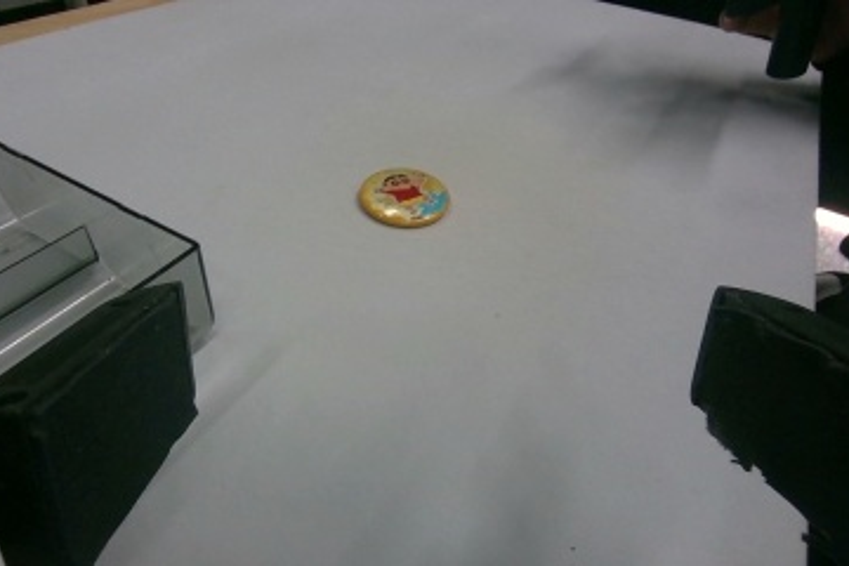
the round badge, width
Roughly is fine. Approx. 4cm
